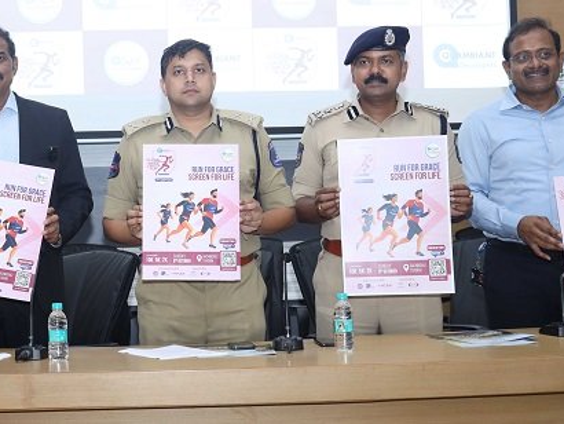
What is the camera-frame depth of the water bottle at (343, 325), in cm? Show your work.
Edges: (343, 292), (343, 351)
Real size across the view: about 17.2 cm
Size in pixels = 351 - 292 = 59 px
Focal length: about 1000 px
Distance = focal length * real size / size in pixels = 1000 * 17.2 / 59 = 291.5 cm
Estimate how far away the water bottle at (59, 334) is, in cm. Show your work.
Edges: (58, 302), (58, 360)
Real size across the view: about 16.8 cm
Size in pixels = 360 - 302 = 58 px
Distance = focal length * real size / size in pixels = 1000 * 16.8 / 58 = 289.7 cm
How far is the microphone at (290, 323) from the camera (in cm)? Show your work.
Edges: (284, 256), (303, 348)
Real size across the view: about 27.4 cm
Size in pixels = sqrt((303 - 284)^2 + (348 - 256)^2) = 94 px
Distance = focal length * real size / size in pixels = 1000 * 27.4 / 94 = 291.5 cm
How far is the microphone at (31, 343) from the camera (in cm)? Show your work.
Edges: (31, 301), (31, 361)
Real size across the view: about 17.3 cm
Size in pixels = 361 - 301 = 60 px
Distance = focal length * real size / size in pixels = 1000 * 17.3 / 60 = 288.3 cm
